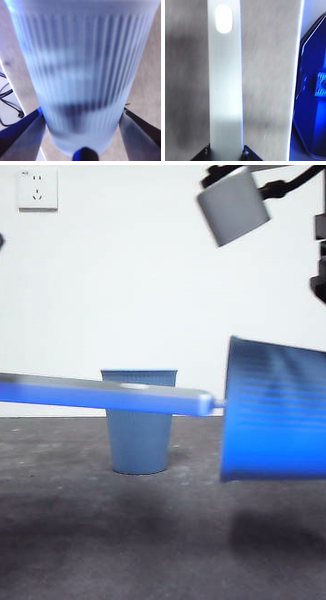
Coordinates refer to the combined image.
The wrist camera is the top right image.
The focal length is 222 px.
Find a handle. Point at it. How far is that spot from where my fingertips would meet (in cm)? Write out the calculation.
Where the fingertips would meet: at (226, 153), depth ≈ 13.3 cm
Handle: at (225, 88), depth ≈ 11.6 cm
Forward = object depth − fingertip depth = 11.6 − 13.3 = -1.7 cm
Right of the fingertips ≈ -0.1 cm
Down from the fingertips ≈ -3.7 cm
Straight-line distance = √(forward² + right² + down²) = √((-1.7)² + (-0.1)² + (-3.7)²) = 4.1 cm
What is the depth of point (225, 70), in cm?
11.6
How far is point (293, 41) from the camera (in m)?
0.212
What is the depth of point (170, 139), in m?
0.242
